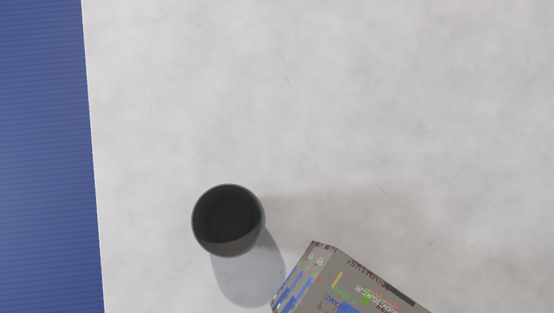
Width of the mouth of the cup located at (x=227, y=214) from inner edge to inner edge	0.08m
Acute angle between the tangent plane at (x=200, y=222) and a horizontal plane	78 degrees
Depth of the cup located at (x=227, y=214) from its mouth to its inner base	0.09m
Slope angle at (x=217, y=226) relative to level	0 degrees
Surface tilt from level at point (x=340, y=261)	0 degrees
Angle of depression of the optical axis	84 degrees
